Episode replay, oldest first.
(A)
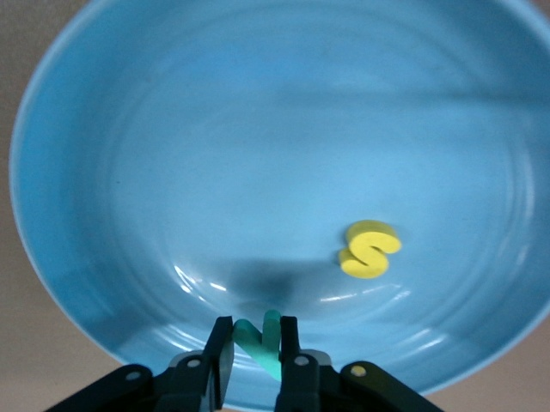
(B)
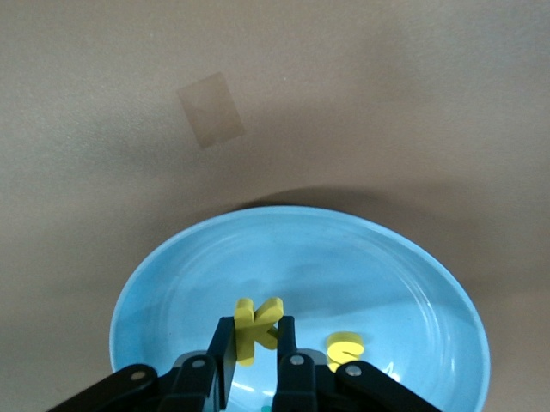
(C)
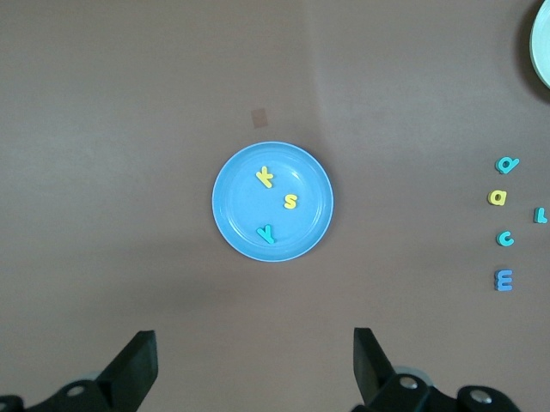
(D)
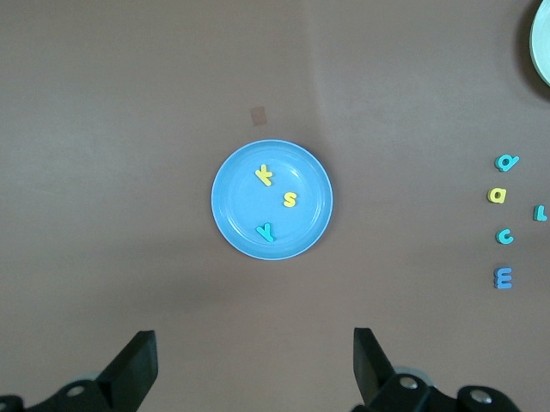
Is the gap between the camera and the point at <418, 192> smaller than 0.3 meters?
no

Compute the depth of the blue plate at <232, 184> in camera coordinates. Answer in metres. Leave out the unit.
0.554

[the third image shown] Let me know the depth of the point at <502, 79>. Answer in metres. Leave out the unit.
0.533

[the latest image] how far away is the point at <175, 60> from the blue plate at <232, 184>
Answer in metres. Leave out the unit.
0.224

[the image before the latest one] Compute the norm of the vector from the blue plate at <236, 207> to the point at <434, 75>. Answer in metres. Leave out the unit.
0.387

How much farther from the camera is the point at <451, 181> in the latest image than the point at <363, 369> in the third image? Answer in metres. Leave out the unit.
0.422

